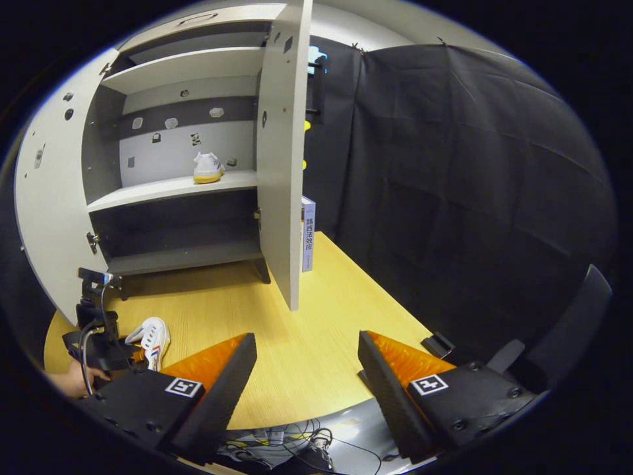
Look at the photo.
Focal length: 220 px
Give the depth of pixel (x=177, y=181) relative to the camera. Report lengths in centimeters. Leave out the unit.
50

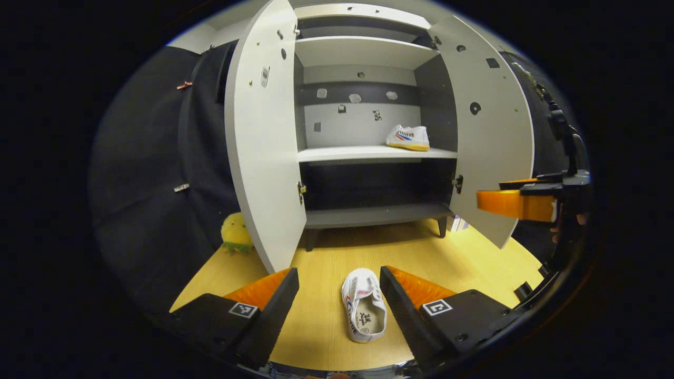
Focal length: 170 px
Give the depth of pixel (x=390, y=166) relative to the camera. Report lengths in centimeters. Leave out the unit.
67

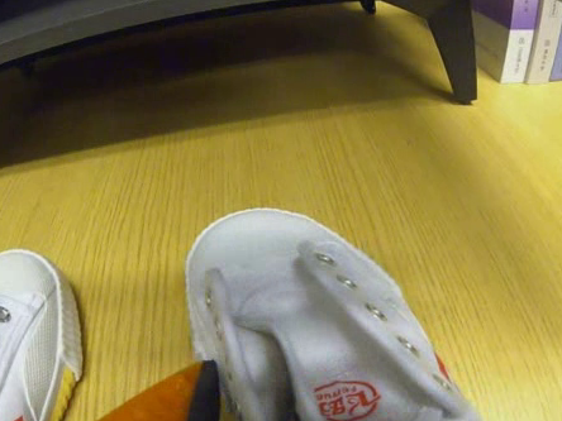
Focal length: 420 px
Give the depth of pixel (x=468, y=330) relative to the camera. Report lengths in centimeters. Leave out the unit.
18

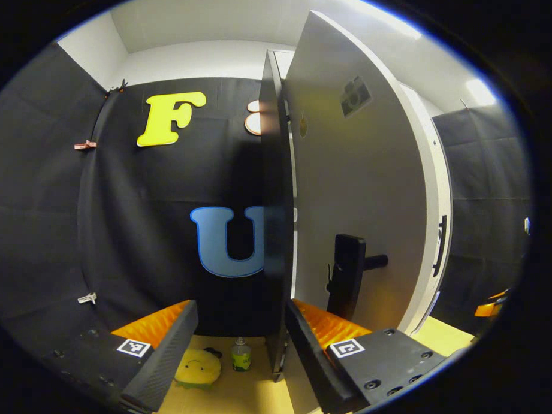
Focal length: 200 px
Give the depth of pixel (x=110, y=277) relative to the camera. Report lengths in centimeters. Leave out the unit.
50

